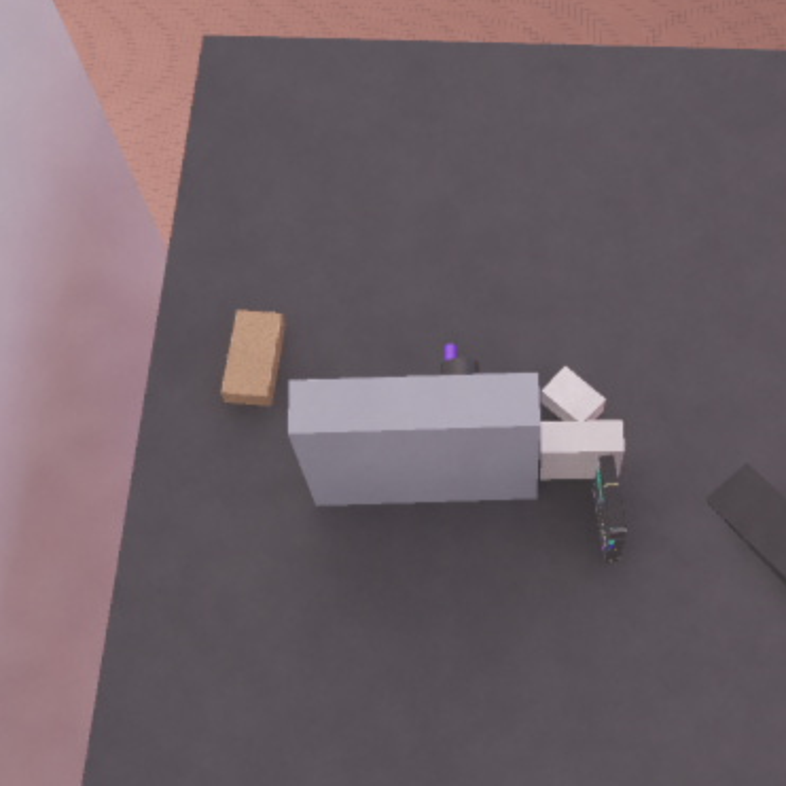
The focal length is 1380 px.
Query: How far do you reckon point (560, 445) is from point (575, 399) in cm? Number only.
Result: 7.0
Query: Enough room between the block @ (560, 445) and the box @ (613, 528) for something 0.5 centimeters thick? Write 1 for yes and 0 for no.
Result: 1
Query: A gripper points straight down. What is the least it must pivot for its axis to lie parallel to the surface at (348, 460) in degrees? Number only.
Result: 0
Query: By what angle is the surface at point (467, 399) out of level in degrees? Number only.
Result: 0
